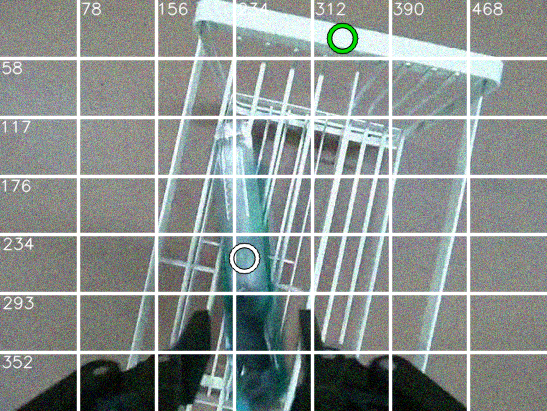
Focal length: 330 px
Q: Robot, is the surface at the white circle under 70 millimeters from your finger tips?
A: Yes
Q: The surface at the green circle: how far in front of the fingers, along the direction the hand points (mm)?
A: About 40 millimeters
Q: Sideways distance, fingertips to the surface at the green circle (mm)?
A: Right: 45 millimeters
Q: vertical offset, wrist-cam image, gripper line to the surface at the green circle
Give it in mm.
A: Up: 142 millimeters
